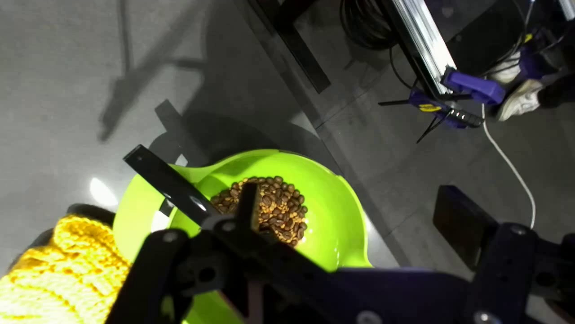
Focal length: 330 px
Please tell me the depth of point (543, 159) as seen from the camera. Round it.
6 feet, roughly.
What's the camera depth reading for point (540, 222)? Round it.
Approximately 6 feet.
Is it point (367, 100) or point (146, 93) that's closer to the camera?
Point (146, 93), I think.
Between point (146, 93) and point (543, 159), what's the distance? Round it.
Around 7 feet, point to point.
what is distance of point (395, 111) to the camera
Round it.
Its depth is about 5 feet.
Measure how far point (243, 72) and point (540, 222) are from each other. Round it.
It's about 7 feet.
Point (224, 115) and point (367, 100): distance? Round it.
Close to 4 feet.
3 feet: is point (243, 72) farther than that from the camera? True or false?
false
